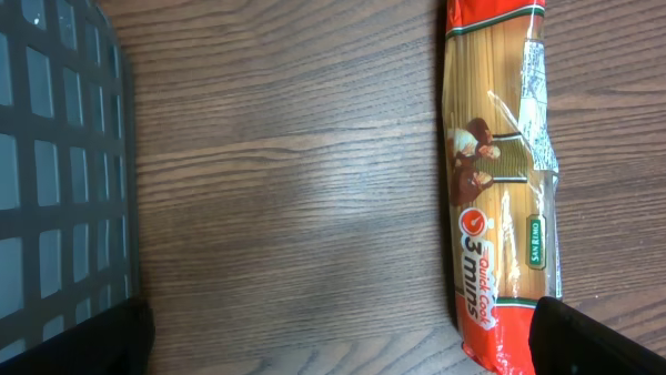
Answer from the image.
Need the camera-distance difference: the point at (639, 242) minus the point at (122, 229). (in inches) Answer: 1.9
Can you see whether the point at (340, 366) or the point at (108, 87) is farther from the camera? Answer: point at (340, 366)
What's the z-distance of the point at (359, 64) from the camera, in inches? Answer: 10.6
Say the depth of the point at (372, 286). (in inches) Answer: 10.7
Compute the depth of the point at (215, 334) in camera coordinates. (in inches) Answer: 10.4
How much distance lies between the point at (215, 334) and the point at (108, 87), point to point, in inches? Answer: 7.2
